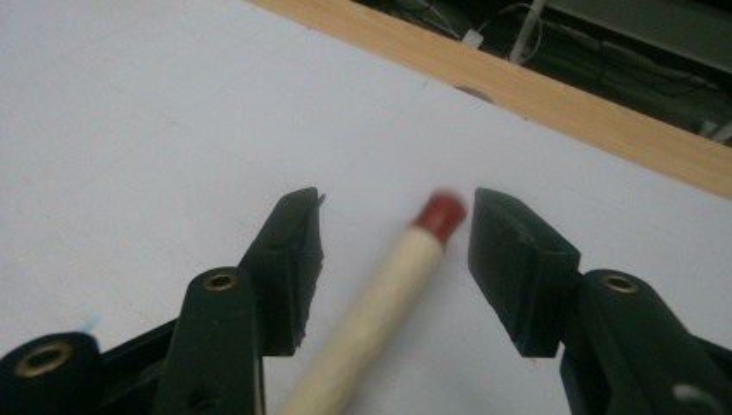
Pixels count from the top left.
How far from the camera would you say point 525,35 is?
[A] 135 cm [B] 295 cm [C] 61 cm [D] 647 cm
A

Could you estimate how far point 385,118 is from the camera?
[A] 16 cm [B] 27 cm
B

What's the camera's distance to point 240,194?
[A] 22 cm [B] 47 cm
A

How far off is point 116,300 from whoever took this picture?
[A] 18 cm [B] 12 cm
A

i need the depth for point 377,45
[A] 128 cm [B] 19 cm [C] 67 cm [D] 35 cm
D

